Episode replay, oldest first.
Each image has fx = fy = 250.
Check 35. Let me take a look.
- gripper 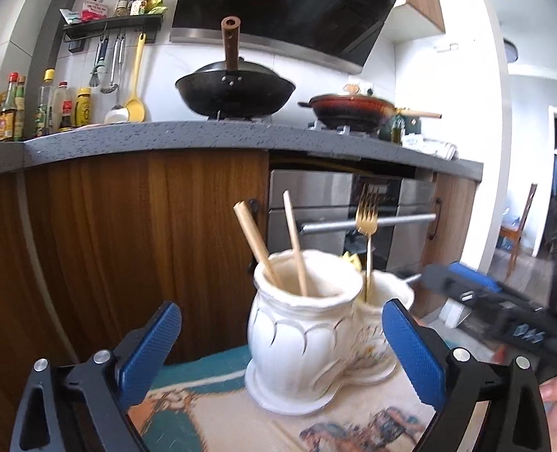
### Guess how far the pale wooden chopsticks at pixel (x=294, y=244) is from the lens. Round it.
23 centimeters

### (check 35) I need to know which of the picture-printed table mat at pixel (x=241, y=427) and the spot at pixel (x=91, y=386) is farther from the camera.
the picture-printed table mat at pixel (x=241, y=427)

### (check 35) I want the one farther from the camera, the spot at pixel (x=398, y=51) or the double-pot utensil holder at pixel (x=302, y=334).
the spot at pixel (x=398, y=51)

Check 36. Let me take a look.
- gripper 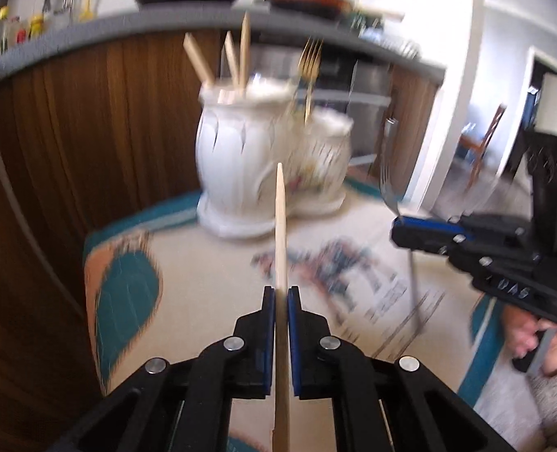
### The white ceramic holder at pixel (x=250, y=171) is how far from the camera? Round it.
21 centimeters

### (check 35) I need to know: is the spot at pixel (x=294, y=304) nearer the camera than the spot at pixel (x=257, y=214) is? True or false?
true

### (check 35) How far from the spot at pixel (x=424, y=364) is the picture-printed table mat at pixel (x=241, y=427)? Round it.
21 centimeters

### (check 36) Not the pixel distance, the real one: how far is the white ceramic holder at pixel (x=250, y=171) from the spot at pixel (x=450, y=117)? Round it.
118 centimeters

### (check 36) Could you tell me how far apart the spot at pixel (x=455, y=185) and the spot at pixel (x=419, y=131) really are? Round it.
127 centimeters

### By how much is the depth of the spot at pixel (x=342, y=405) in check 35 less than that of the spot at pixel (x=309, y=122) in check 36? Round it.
8 centimeters

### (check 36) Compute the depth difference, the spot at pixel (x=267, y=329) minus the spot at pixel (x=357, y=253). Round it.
-18 centimeters

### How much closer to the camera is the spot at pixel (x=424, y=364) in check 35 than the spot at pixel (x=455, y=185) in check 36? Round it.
178 centimeters

